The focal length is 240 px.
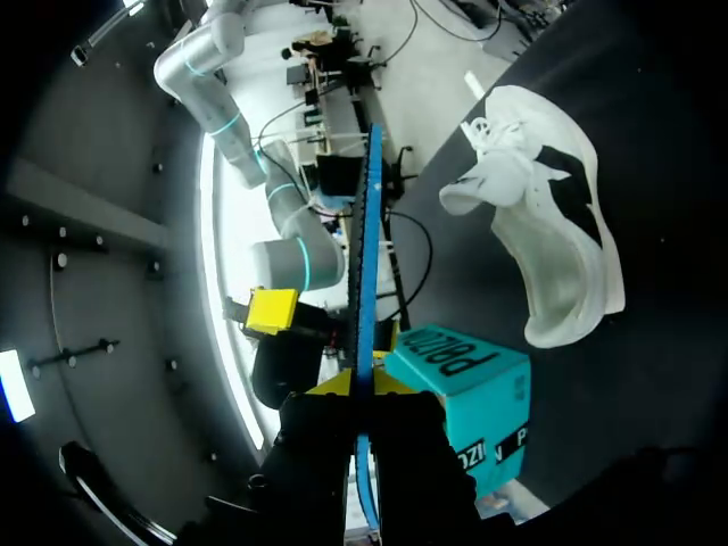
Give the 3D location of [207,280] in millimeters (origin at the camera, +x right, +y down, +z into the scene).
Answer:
(-1880, 14, 2445)

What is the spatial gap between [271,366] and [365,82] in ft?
11.50

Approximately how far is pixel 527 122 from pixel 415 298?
25.60 inches

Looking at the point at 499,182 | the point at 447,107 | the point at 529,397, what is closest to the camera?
the point at 499,182

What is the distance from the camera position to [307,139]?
9.502 feet

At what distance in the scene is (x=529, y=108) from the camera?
15.5cm

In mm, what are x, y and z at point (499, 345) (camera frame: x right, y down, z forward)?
(242, 118, 369)

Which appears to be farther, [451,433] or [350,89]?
[350,89]

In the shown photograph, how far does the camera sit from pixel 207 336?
8.580 feet

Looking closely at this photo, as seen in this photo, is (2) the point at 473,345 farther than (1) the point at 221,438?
No

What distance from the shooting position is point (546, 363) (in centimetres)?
25.5

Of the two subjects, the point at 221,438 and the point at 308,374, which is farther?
the point at 221,438

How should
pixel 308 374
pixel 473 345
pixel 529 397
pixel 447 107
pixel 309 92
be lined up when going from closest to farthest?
pixel 308 374 → pixel 529 397 → pixel 473 345 → pixel 447 107 → pixel 309 92

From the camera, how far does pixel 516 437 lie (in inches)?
10.93

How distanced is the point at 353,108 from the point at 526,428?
4.32 metres

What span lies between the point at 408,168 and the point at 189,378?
12.354ft

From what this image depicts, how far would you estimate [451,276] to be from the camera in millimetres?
517

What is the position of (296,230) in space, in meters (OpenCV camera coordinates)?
(-0.120, -0.086, 0.406)

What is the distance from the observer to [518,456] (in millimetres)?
278

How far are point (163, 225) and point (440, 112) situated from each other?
348.2cm

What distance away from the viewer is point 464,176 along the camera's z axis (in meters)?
0.17

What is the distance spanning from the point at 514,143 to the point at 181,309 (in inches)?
137.70

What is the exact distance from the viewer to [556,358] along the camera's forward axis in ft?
0.77
